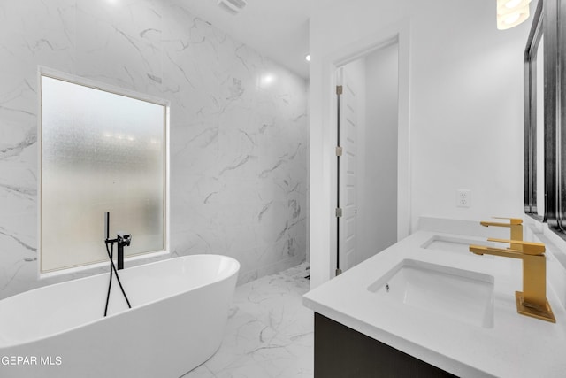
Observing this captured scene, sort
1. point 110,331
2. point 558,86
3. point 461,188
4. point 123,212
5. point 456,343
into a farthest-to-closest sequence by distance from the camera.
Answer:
point 123,212 > point 461,188 > point 110,331 > point 558,86 > point 456,343

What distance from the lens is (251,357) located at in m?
1.61

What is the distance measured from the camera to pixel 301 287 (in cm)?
271

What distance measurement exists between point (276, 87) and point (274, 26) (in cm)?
78

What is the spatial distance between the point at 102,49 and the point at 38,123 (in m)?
0.69

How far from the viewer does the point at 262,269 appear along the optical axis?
300 centimetres

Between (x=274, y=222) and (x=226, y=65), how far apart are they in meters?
1.91

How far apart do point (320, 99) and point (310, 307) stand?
1.97 metres

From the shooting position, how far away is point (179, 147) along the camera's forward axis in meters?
2.23

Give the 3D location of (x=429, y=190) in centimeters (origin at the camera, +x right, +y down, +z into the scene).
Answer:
(97, 1, 161)

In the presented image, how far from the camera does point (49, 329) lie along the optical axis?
4.54 feet

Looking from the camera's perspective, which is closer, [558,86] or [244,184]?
[558,86]

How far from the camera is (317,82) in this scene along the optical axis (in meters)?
2.26

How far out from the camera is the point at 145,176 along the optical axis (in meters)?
2.10

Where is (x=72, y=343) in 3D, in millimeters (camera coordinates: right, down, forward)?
(-899, 659, 1047)

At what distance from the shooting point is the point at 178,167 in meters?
2.22

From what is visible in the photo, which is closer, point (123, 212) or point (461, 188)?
point (461, 188)

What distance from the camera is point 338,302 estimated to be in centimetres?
64

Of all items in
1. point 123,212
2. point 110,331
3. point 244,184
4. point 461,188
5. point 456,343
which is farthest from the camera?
point 244,184

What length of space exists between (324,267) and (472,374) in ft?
6.20

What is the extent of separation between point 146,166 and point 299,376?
193cm

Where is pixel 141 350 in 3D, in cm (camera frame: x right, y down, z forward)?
(-73, 84, 127)

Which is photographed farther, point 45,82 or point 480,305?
point 45,82
